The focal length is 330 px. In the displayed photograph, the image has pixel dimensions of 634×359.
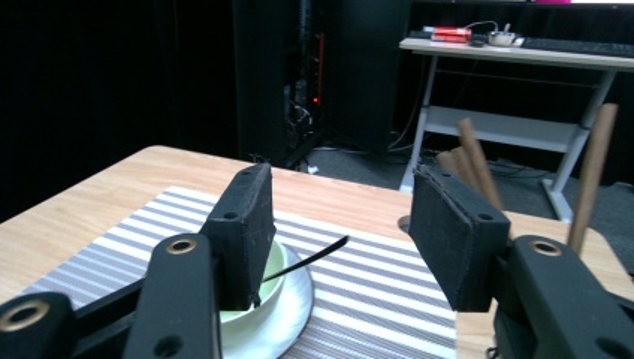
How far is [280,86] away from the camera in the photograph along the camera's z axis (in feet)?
5.03

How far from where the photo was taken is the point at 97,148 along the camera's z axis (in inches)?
48.72

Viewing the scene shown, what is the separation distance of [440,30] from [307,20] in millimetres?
790

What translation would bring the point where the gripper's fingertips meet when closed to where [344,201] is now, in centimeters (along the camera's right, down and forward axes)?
(3.6, 2.7, 39.8)

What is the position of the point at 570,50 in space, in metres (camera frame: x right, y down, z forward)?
(0.935, -0.475, 1.183)

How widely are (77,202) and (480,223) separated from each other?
58.9cm

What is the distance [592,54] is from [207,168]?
4.490ft

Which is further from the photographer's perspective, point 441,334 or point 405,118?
point 405,118

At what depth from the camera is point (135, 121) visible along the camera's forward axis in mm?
1356

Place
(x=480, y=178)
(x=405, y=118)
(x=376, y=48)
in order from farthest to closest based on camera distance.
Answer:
(x=405, y=118)
(x=376, y=48)
(x=480, y=178)

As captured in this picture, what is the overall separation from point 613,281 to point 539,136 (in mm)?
1496

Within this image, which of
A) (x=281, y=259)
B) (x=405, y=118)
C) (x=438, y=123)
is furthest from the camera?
(x=405, y=118)

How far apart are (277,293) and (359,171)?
165.8cm

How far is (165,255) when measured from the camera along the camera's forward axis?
6.6cm

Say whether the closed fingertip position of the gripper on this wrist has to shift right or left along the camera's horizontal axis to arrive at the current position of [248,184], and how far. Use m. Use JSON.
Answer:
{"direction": "left", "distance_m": 0.028}

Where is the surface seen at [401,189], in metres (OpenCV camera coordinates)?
(0.446, 0.051, 1.696)

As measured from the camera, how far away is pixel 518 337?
0.211ft

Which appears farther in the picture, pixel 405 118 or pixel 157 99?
pixel 405 118

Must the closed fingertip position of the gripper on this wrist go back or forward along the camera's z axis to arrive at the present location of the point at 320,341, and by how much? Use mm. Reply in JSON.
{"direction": "forward", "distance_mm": 194}

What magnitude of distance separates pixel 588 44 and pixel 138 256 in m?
1.67

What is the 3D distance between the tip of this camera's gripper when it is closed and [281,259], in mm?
205

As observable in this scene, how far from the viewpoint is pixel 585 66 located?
111.1 cm

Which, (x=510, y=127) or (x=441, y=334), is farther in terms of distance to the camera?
(x=510, y=127)

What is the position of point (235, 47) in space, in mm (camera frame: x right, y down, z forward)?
(-326, -537, 1314)

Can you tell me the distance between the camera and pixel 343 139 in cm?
216.7

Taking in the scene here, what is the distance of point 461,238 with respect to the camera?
0.08 meters

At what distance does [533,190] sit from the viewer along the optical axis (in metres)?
1.75
